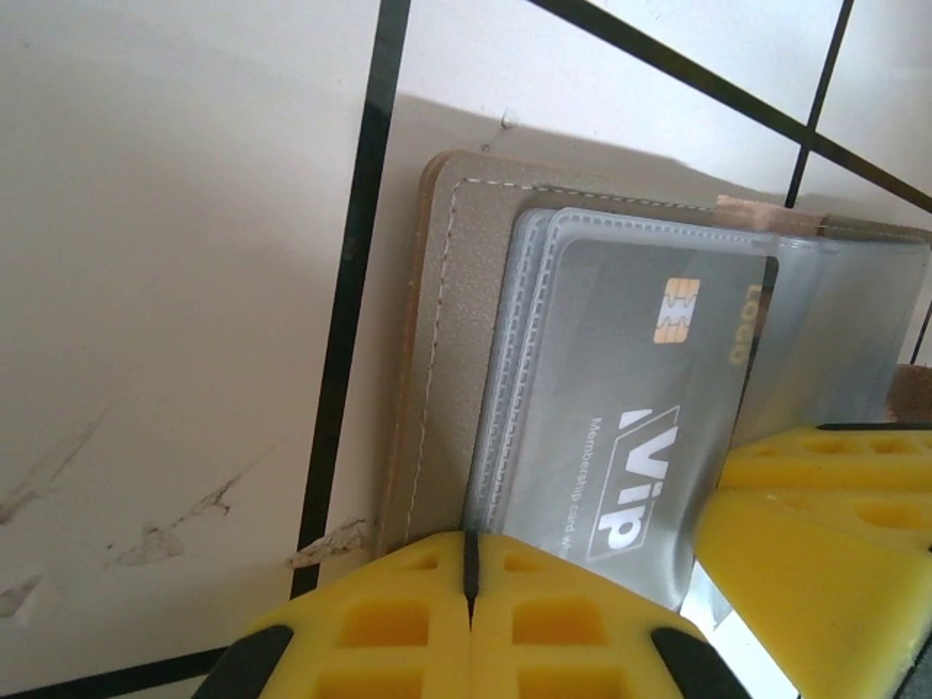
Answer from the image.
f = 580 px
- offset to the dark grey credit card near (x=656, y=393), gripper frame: 3 cm to the right, 2 cm up, 2 cm forward
